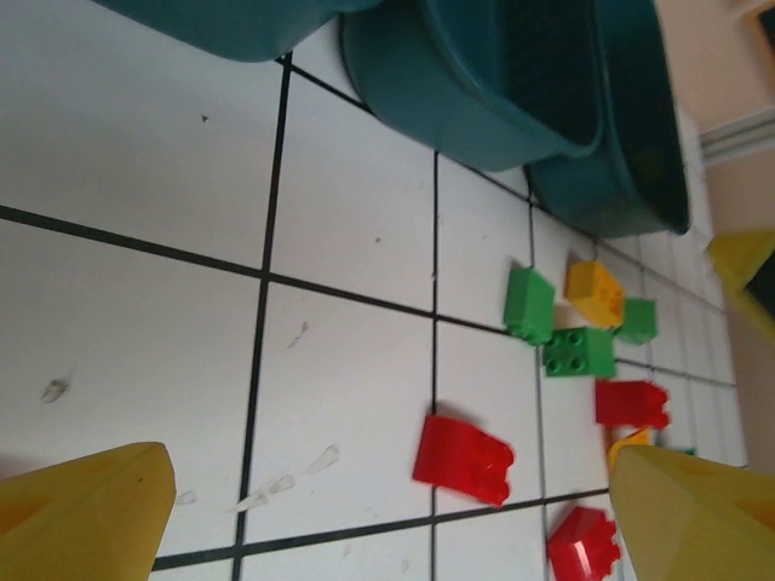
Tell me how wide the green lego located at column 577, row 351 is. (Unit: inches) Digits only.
1.2
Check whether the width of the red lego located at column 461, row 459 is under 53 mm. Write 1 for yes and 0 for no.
1
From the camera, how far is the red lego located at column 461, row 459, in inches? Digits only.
8.9
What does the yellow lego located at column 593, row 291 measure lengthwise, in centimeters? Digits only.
5.7
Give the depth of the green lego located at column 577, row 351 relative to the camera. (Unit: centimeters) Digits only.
30.4
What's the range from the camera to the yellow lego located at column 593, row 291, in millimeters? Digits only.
341
